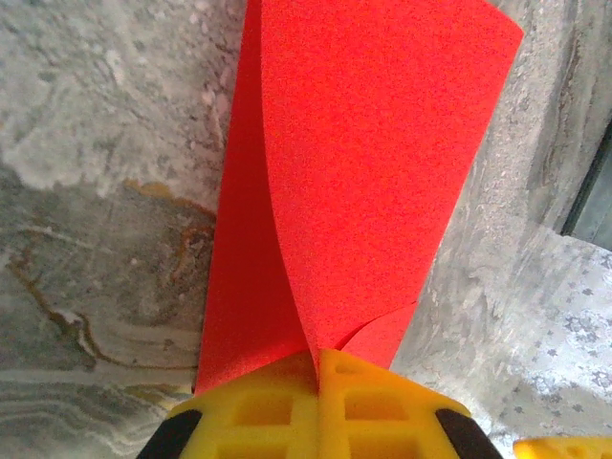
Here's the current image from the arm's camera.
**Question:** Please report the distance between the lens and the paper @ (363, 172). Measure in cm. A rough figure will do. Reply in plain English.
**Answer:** Somewhere near 9 centimeters.

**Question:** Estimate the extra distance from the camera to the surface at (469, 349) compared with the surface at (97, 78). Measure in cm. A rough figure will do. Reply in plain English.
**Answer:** 21 centimeters.

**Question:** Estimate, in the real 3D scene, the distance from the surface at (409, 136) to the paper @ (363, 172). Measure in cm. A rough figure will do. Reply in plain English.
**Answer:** Around 2 centimeters, point to point.

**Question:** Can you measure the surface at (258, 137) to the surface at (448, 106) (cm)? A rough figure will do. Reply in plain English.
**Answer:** It's about 6 centimeters.

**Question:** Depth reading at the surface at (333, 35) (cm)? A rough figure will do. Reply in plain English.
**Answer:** Close to 7 centimeters.

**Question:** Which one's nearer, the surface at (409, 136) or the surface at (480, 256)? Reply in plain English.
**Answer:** The surface at (409, 136) is closer.

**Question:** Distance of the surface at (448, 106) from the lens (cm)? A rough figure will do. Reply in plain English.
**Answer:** I'd estimate 11 centimeters.

